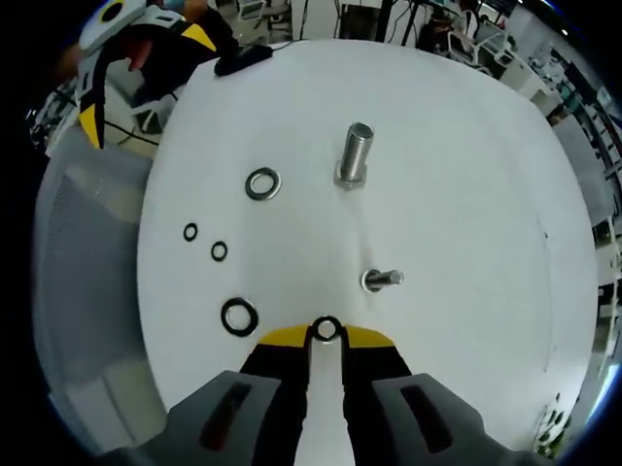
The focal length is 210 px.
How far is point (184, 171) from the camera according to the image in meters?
0.19

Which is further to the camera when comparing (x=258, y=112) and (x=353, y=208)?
(x=258, y=112)

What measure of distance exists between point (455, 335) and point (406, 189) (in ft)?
0.50

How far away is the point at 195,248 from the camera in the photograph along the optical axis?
6.77 inches

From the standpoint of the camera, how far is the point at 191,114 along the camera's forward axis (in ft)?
0.72

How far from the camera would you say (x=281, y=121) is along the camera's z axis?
0.21m

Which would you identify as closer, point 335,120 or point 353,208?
point 353,208

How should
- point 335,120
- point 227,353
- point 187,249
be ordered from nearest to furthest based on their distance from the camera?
point 227,353, point 187,249, point 335,120

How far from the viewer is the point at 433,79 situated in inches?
9.76

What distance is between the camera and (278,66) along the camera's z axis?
24.5 cm

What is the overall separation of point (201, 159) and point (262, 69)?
0.640 ft

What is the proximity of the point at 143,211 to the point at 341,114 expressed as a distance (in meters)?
0.27

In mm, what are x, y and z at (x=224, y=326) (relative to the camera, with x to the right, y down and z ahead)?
(-81, 78, 155)

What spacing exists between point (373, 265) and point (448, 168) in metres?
0.15

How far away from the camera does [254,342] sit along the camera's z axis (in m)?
0.15

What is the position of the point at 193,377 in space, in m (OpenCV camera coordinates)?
(-0.122, 0.137, 0.140)

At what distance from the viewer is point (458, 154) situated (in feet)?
0.66

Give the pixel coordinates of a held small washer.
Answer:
(328, 329)
